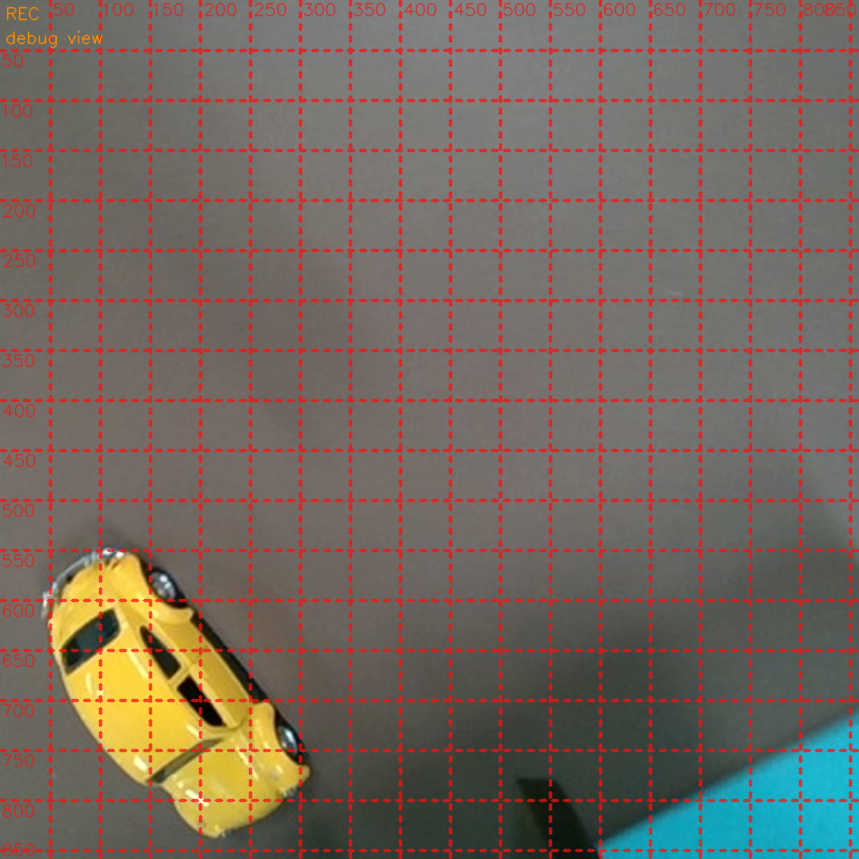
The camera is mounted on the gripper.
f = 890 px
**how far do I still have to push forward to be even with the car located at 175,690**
109 mm

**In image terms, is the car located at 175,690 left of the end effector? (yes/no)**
Yes

